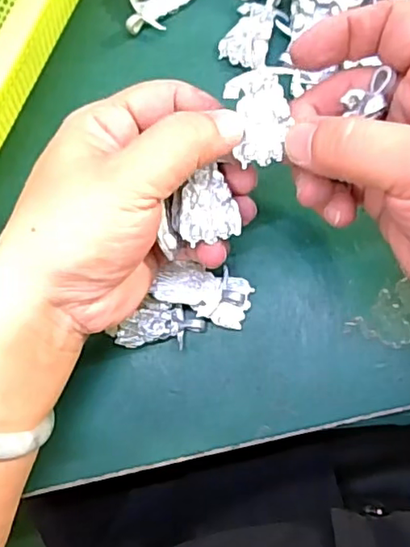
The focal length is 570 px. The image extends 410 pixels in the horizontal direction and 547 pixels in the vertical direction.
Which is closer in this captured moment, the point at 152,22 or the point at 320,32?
the point at 320,32

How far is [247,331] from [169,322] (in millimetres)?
38

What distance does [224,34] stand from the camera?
0.308m

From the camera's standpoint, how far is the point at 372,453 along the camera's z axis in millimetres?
327

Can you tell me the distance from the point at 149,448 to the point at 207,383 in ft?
0.137

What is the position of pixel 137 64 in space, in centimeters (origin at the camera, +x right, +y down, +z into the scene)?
(-3.6, -10.9, 31.0)

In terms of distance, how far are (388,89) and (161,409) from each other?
16.7 centimetres

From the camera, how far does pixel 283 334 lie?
0.273m

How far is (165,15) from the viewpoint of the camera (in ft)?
1.017

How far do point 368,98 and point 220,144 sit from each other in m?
0.060

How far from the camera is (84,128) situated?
8.62 inches

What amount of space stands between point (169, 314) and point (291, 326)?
0.059 metres

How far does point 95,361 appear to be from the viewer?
276 mm

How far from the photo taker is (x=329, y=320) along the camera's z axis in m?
0.273

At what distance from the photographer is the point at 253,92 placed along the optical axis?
21.8cm

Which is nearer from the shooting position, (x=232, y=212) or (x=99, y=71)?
(x=232, y=212)

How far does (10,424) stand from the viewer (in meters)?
0.216

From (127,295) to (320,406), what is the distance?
107mm

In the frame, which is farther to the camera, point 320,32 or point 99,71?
point 99,71

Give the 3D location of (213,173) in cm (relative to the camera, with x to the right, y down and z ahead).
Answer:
(0.3, -3.9, 23.4)

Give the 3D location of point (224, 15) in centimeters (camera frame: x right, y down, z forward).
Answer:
(1.0, -13.3, 31.0)
